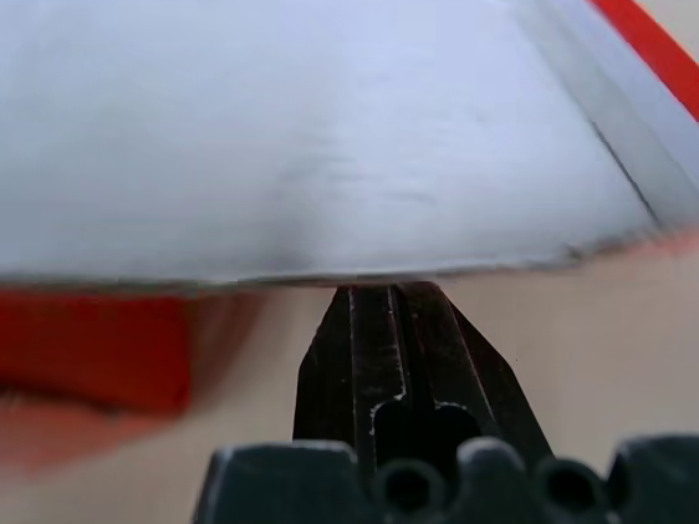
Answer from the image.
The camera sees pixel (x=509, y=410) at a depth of 6 centimeters.
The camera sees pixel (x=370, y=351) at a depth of 7 centimeters.
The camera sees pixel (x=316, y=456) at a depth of 6 centimeters.
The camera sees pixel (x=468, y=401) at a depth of 6 centimeters.
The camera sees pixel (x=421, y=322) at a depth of 7 centimeters.
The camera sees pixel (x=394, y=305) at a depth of 8 centimeters.
